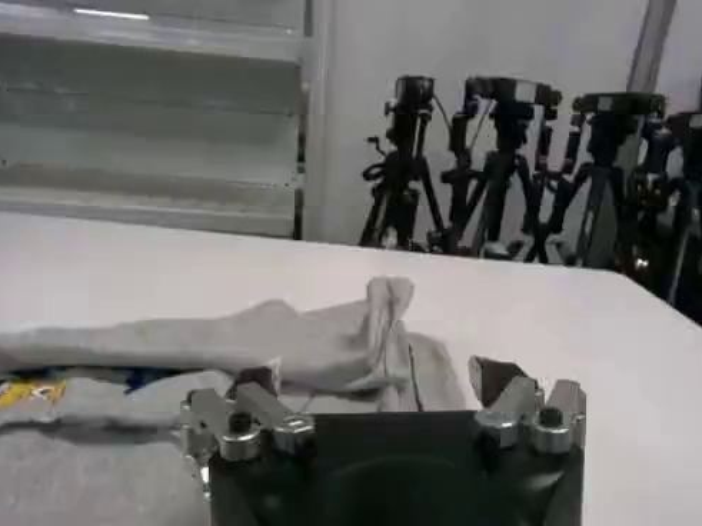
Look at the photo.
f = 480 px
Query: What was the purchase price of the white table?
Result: The photo cannot show its price.
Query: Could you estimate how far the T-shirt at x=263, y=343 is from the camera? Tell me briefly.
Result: I'd estimate 369 mm.
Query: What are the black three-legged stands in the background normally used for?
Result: Such stands are normally used to hold cameras or similar equipment steady.
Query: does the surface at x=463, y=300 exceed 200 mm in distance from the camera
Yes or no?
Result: Yes.
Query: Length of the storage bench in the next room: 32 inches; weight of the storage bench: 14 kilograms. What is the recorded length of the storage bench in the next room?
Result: The recorded length of the storage bench is 32 inches.
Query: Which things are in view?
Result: Grey fabric, a white table, a gripper, black tripods and shelving.
